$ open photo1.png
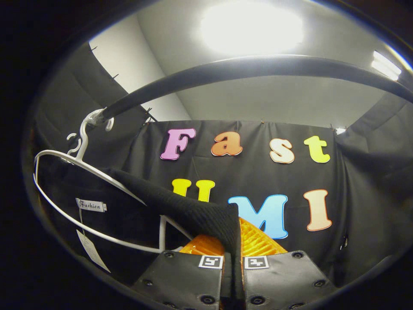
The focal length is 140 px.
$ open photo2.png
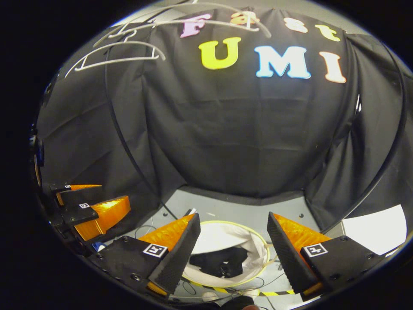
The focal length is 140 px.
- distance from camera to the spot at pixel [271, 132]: 80.1 cm
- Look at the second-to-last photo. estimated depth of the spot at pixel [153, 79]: 189.1 cm
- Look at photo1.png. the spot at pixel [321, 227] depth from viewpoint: 44.7 cm
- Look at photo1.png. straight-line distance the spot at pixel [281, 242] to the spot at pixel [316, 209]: 29.1 cm
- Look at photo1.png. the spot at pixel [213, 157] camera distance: 95.4 cm
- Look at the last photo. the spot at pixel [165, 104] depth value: 91.5 cm
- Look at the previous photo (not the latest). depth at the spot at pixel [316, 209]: 52.1 cm
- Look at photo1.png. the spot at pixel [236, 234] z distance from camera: 9.0 cm
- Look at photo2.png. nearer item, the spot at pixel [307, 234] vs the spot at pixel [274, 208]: The spot at pixel [307, 234]
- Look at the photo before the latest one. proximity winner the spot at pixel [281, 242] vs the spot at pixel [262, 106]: The spot at pixel [281, 242]
